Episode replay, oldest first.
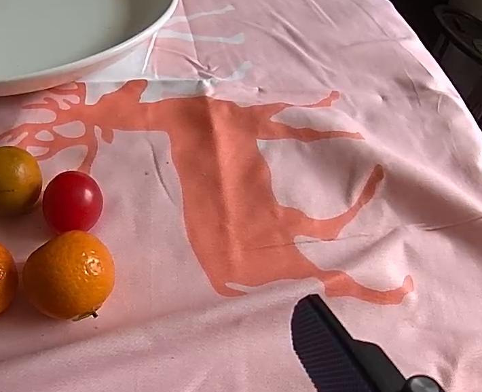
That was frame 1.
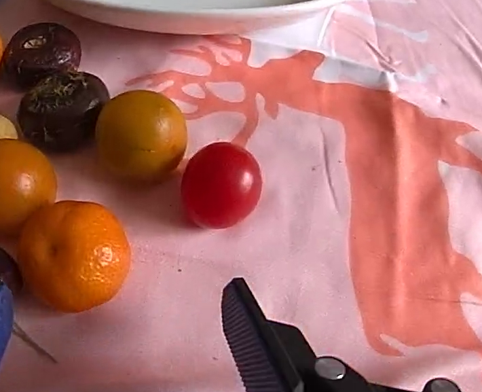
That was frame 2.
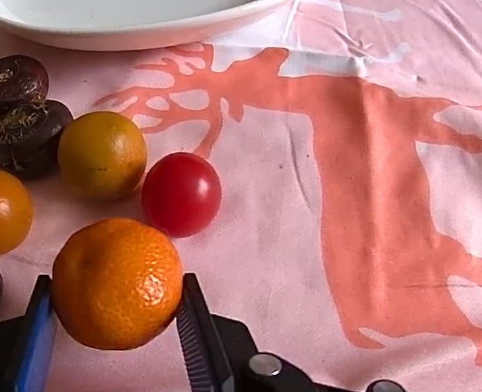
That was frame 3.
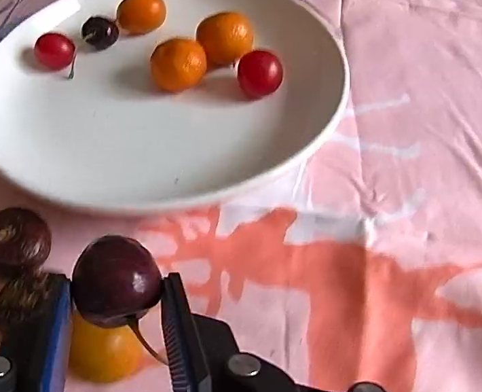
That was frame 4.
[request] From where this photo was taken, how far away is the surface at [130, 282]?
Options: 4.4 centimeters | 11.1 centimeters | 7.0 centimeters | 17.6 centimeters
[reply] 11.1 centimeters
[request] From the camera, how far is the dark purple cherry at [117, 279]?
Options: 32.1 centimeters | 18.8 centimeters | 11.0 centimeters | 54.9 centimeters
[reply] 11.0 centimeters
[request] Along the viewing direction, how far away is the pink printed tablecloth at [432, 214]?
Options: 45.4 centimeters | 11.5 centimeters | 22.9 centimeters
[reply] 22.9 centimeters
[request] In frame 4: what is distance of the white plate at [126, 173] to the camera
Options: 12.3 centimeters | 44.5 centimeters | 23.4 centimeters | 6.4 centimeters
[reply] 23.4 centimeters
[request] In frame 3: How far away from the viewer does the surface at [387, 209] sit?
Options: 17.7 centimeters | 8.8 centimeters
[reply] 17.7 centimeters
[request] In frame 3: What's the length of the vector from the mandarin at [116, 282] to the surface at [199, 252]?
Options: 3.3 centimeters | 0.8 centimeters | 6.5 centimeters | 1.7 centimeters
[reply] 6.5 centimeters
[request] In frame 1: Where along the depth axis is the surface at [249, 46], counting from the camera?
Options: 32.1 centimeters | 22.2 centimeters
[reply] 32.1 centimeters
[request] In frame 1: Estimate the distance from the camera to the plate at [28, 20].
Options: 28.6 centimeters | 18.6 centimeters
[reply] 28.6 centimeters
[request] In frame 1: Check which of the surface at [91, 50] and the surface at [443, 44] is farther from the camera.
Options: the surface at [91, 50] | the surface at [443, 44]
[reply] the surface at [443, 44]
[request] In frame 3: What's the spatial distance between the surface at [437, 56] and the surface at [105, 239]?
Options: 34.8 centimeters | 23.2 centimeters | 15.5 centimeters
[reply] 23.2 centimeters
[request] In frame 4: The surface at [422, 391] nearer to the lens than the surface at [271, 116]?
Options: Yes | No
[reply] Yes
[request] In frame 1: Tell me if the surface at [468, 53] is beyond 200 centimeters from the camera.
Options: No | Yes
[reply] No
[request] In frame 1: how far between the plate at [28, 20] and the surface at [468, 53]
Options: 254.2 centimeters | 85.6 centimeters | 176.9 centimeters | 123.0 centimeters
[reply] 123.0 centimeters
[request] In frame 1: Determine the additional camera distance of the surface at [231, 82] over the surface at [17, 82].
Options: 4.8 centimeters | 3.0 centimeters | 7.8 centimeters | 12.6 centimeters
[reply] 7.8 centimeters
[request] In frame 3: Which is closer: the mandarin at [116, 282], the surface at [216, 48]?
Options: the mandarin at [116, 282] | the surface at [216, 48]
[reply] the mandarin at [116, 282]
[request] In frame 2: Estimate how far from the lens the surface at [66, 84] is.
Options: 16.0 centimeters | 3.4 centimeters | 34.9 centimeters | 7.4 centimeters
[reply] 16.0 centimeters
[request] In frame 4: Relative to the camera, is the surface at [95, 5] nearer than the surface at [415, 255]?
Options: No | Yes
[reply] No
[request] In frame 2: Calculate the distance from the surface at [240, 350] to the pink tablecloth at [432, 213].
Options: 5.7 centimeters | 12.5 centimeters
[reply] 12.5 centimeters
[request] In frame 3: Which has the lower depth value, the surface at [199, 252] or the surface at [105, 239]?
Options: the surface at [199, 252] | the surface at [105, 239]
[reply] the surface at [105, 239]
